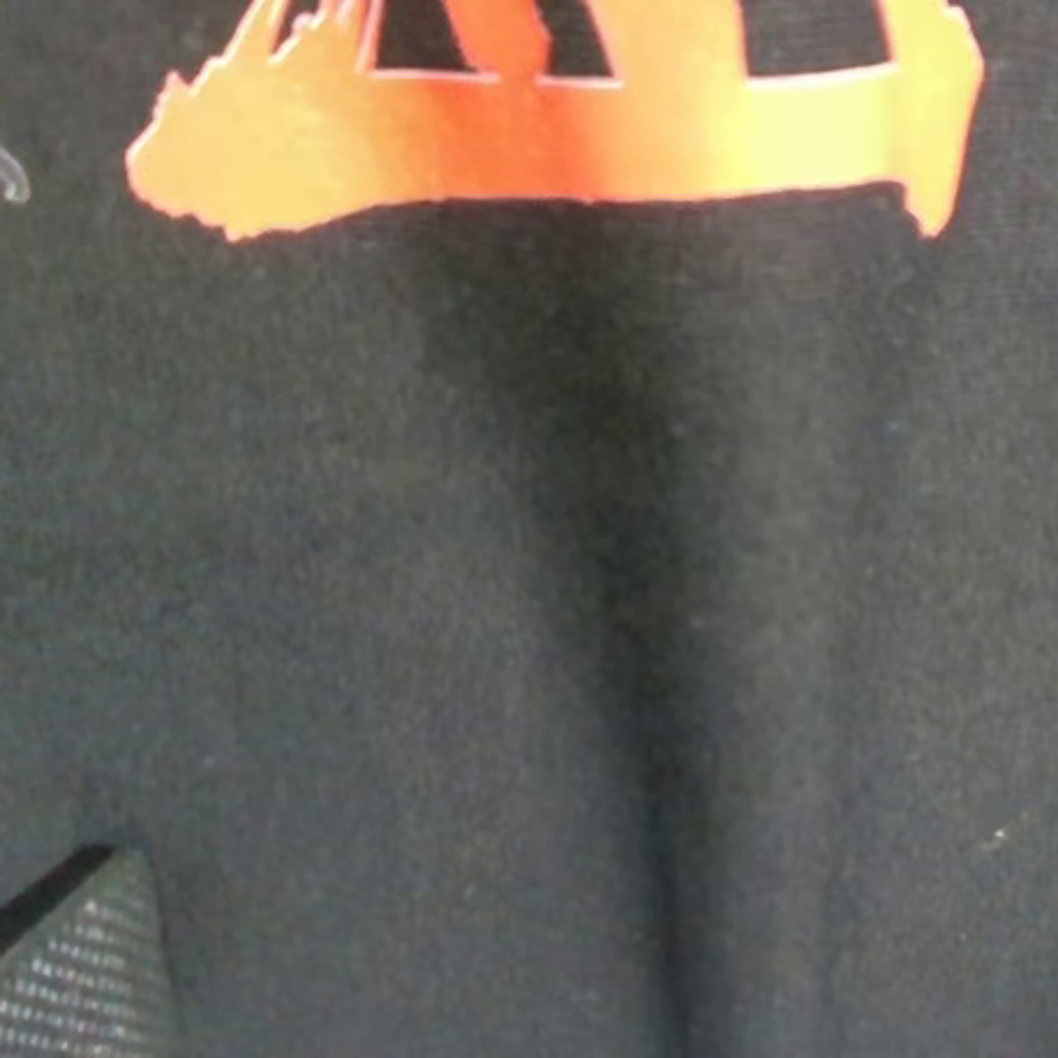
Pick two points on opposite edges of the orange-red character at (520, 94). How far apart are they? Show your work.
Actual size ~ 5.8 cm
Edge pixels: (160, 94), (978, 94)
Size in pixels = 978 - 160 = 818 px
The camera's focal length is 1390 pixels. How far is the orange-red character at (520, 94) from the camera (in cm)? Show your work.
Distance from the camera = focal length * actual size / size in pixels = 1390 * 5.8 / 818 = 9.9 cm
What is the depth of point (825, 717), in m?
0.12
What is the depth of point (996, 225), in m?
0.11
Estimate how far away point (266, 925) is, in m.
0.12
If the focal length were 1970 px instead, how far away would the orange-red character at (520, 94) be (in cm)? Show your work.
Distance from the camera = focal length * actual size / size in pixels = 1970 * 5.8 / 818 = 14.0 cm
